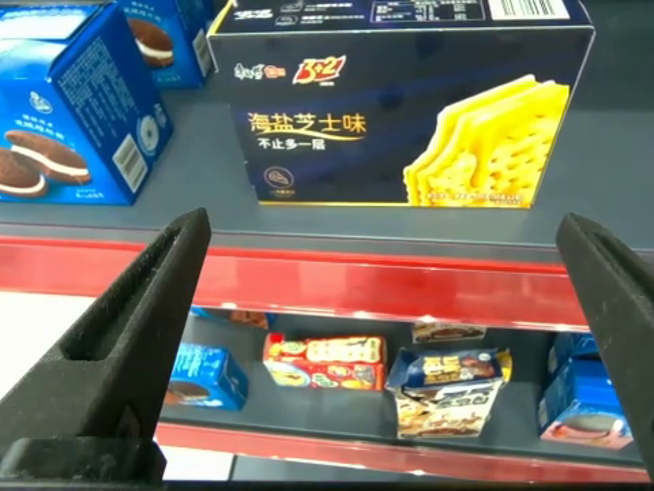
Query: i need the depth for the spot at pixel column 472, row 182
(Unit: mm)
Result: 234
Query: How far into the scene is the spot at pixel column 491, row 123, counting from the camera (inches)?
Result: 8.1
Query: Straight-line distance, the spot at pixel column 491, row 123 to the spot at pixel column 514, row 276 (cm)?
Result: 8.0
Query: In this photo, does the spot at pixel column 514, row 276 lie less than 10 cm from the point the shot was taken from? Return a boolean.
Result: False
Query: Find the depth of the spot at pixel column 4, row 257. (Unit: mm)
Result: 280
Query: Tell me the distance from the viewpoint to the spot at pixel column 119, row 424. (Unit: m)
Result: 0.077
